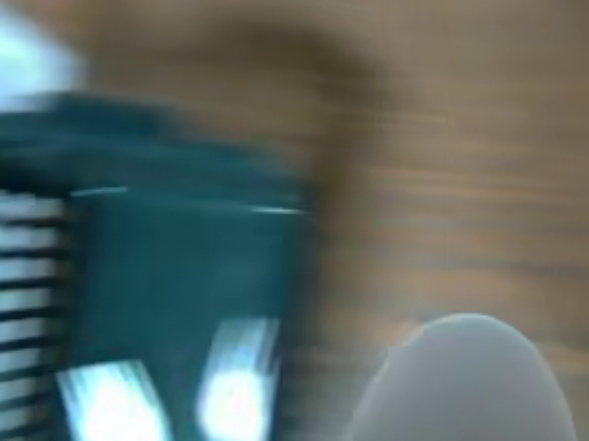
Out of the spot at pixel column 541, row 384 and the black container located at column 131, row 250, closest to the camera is the spot at pixel column 541, row 384.
